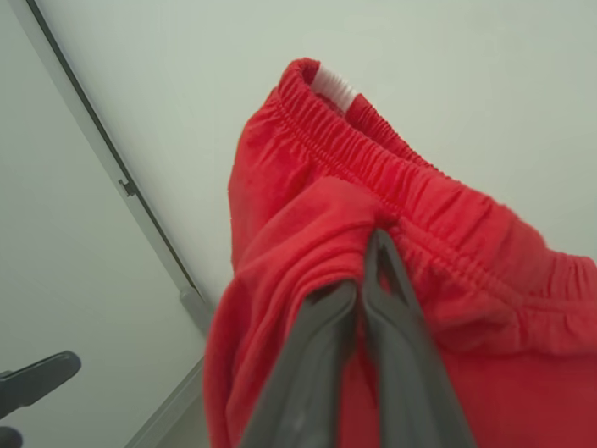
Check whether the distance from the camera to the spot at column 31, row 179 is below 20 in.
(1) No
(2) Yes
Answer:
(1)
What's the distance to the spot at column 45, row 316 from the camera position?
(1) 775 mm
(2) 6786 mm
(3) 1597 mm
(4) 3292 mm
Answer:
(1)
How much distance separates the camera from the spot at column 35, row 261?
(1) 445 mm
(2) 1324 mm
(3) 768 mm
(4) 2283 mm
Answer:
(3)
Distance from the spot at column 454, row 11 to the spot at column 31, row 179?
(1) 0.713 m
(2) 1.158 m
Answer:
(1)
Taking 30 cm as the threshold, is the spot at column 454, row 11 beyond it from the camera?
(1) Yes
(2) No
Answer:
(1)
